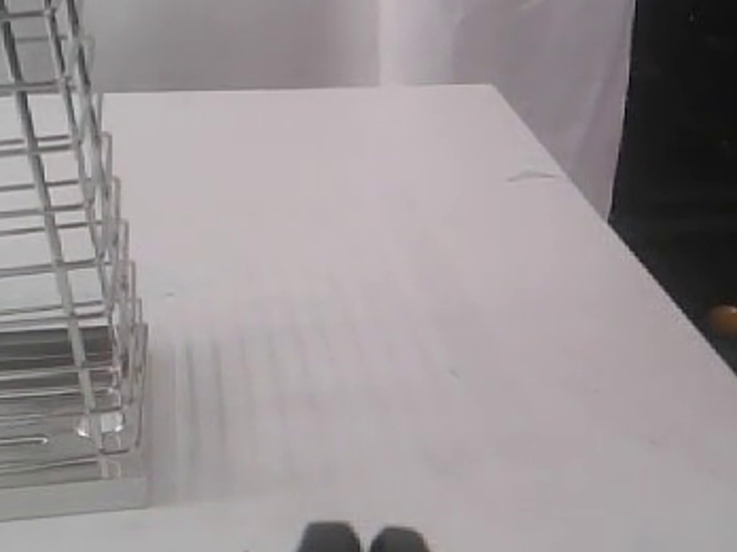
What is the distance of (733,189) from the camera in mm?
2268

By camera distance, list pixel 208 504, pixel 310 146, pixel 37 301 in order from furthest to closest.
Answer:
1. pixel 310 146
2. pixel 37 301
3. pixel 208 504

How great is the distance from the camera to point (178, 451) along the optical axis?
39.1 cm

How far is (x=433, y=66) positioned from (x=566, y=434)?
1.498ft

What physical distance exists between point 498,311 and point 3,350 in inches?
8.54

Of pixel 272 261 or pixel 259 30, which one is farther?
pixel 259 30

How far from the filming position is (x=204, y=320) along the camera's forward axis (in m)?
0.470

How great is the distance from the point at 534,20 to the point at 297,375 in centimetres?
45.7

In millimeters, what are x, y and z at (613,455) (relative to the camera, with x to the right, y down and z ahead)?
(91, 67, 389)

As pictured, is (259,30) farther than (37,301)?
Yes

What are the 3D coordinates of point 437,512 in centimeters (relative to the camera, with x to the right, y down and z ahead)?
(2.4, 8.3, 36.2)

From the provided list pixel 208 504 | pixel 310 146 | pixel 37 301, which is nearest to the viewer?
pixel 208 504

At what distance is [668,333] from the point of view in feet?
1.511

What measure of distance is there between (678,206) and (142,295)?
6.153ft

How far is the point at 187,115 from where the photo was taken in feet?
2.244

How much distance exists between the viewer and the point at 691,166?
231.0cm

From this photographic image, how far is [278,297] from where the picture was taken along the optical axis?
0.486 metres

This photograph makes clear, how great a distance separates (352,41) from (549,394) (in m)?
0.435

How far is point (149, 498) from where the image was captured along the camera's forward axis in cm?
36.8

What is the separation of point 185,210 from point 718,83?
6.299 ft

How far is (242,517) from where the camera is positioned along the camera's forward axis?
0.361 meters

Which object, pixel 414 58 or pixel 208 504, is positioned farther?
pixel 414 58

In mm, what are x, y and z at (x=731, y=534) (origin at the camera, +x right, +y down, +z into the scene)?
(123, 88, 354)
